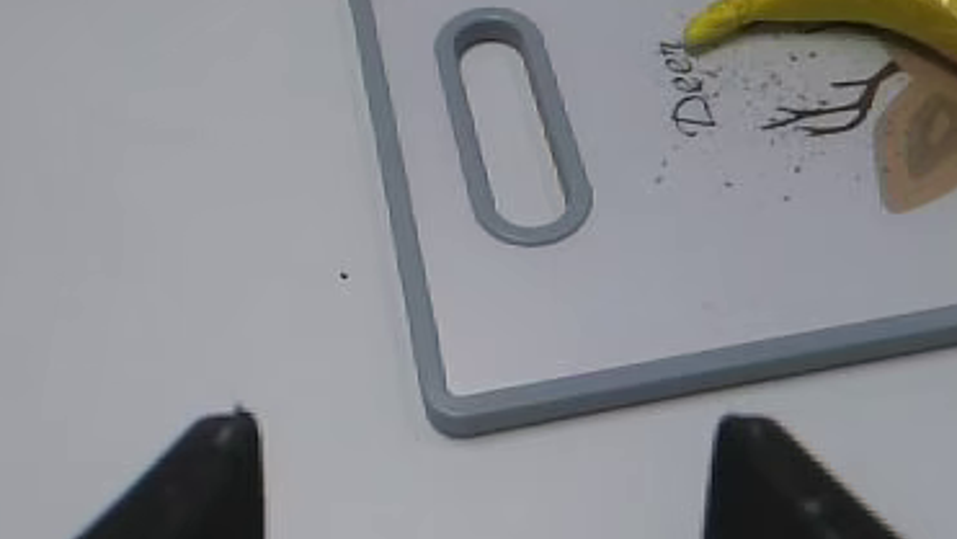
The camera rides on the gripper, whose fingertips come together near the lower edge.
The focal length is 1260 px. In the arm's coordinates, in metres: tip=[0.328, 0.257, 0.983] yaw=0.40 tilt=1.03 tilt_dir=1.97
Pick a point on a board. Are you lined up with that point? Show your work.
Board: pixel (661, 346)
Going straight down, the gripper lands: below the picture
Offset right in the picture ~ 0.057 m
Offset up in the picture ~ 0.151 m
Picture right, in the arm's axes = (cos(yaw), sin(yaw)) = (cos(0.40), sin(0.40)) = (0.921, 0.389)
Picture up, in the arm's axes = (-sin(yaw), cos(yaw)) = (-0.389, 0.921)
Move = offset right * picture right + offset up * picture up = 0.057 * (0.921, 0.389) + 0.151 * (-0.389, 0.921) = (-0.006, 0.161) m
Goal = tip + move = (0.328, 0.257) + (-0.006, 0.161) = (0.322, 0.418) m
Distance to move = sqrt((-0.006)**2 + 0.161**2) = 0.161 m
Lined up (within 0.02 m)? 0.161 >= 0.02, so no
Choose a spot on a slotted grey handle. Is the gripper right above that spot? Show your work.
Slotted grey handle: pixel (512, 125)
Going straight down, the gripper lands: below the picture
Offset right in the picture ~ 0.014 m
Offset up in the picture ~ 0.244 m
Picture right, in the arm's axes = (cos(yaw), sin(yaw)) = (cos(0.40), sin(0.40)) = (0.921, 0.389)
Picture up, in the arm's axes = (-sin(yaw), cos(yaw)) = (-0.389, 0.921)
Move = offset right * picture right + offset up * picture up = 0.014 * (0.921, 0.389) + 0.244 * (-0.389, 0.921) = (-0.082, 0.230) m
Goal = tip + move = (0.328, 0.257) + (-0.082, 0.230) = (0.246, 0.487) m
Distance to move = sqrt((-0.082)**2 + 0.230**2) = 0.244 m
Lined up (within 0.02 m)? 0.244 >= 0.02, so no
